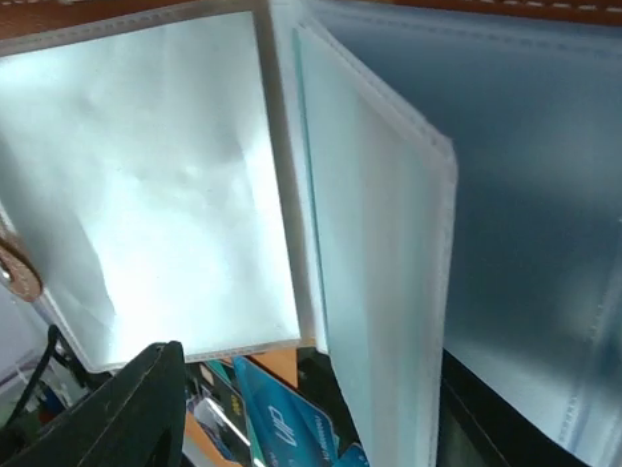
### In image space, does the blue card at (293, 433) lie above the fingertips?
no

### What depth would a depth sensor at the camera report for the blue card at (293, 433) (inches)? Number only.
8.1

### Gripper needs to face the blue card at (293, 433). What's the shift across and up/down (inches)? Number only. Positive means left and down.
[0.0, 4.2]

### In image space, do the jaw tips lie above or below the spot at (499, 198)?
below

